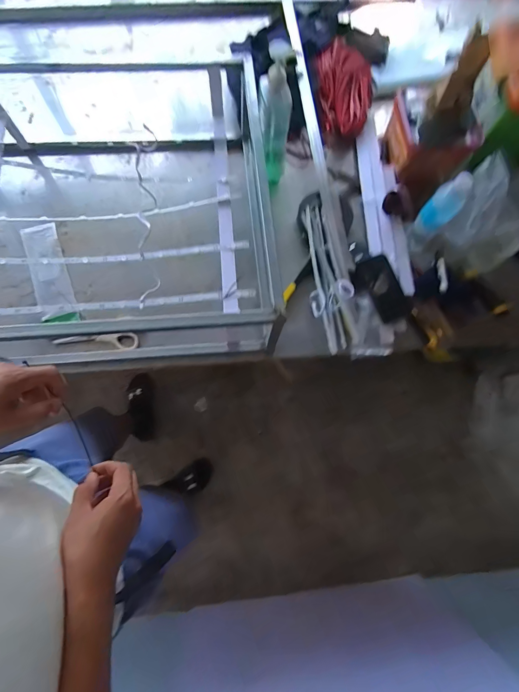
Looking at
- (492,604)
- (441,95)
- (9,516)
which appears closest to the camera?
(9,516)

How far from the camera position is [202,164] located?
84.8 centimetres

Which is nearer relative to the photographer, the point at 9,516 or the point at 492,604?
the point at 9,516

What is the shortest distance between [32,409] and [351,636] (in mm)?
1158

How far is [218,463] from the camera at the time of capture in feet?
4.340

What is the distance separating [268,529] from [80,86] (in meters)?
1.529

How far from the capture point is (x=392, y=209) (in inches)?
31.89

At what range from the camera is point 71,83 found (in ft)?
2.752

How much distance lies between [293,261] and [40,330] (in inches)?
21.40

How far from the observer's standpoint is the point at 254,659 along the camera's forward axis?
0.941m

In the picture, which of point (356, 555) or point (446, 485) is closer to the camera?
point (356, 555)

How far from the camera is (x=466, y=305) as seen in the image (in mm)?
779

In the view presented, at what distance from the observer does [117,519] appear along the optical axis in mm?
373

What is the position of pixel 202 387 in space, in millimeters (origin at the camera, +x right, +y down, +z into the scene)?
(-246, 180, 1409)

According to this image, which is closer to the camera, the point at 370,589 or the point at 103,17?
the point at 103,17

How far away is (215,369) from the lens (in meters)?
1.403

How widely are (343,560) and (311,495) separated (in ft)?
0.817

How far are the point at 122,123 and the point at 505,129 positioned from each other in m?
1.003

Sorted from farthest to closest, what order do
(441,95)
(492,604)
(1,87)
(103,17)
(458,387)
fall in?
(458,387)
(492,604)
(103,17)
(1,87)
(441,95)

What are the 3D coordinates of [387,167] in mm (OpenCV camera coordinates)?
(343, -480, 875)

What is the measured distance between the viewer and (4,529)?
1.039 feet

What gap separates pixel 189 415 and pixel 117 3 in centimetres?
141.0

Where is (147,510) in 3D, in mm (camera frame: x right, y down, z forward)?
(-223, 328, 649)
